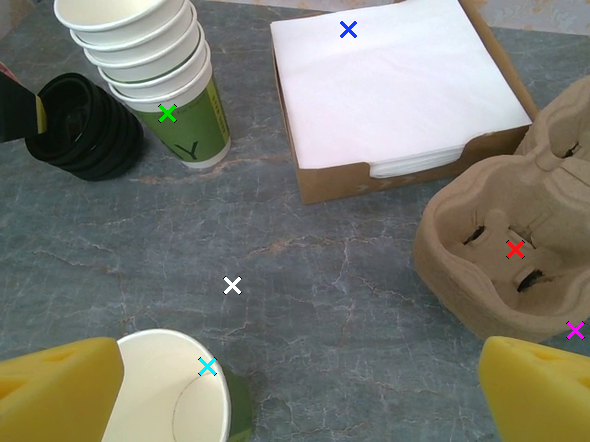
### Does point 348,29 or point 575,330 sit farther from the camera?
point 348,29

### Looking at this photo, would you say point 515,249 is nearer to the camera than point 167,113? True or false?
True

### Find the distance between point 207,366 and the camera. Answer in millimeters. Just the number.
270

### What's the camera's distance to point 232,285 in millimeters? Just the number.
317

